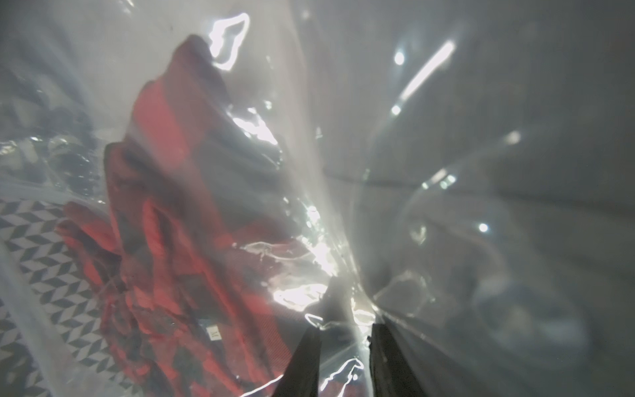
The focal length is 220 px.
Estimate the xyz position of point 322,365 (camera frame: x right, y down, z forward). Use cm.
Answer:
(0.3, 7.5, 10.7)

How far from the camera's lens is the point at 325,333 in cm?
10.8

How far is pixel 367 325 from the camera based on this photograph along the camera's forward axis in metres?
0.10

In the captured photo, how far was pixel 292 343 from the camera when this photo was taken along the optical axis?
0.12m

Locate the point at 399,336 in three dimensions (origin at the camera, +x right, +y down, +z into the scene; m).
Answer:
(0.035, 0.055, 0.095)

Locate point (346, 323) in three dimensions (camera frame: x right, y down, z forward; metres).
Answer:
(0.014, 0.055, 0.106)

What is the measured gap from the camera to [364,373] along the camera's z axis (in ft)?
0.34

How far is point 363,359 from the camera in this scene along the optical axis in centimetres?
10.4

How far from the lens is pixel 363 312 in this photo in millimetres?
103

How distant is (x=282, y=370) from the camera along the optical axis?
12.8 cm

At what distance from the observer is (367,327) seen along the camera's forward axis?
0.10 m

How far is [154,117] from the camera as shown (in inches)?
3.24
